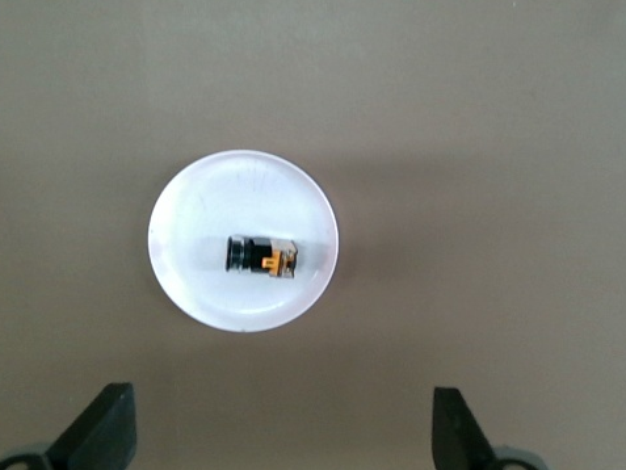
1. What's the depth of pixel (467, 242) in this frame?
53 cm
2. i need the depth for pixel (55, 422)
56 cm
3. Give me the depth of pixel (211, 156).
47 cm
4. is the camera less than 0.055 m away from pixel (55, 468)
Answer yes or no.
no
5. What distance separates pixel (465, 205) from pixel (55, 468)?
46 cm
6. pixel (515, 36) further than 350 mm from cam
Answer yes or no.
yes
